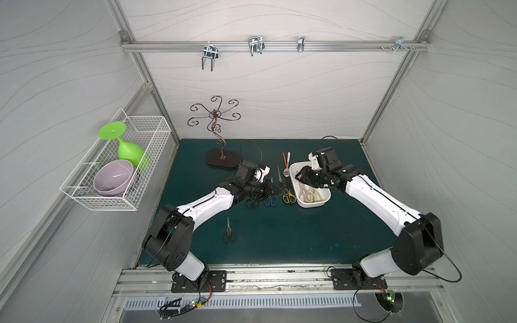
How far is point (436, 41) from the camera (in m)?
0.761
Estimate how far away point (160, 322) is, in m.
1.048
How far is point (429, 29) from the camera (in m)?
0.773
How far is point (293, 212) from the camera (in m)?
0.944
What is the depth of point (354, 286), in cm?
73.9
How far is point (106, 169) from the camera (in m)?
0.616
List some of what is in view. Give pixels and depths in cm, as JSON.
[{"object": "dark grey handled scissors", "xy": [230, 235], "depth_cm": 86.5}, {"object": "right end metal hook", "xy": [399, 44], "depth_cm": 77.5}, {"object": "white wire basket", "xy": [117, 168], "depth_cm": 62.3}, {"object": "brown wire jewelry stand", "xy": [211, 156], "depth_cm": 113.4}, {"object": "metal spoon white handle", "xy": [286, 172], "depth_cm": 108.4}, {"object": "purple bowl", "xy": [112, 178], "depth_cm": 63.1}]
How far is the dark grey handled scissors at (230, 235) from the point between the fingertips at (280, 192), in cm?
29.2
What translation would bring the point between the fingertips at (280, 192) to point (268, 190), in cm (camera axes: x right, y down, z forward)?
-5.1, -2.3, -9.1
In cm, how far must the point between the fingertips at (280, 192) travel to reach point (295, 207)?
18.1
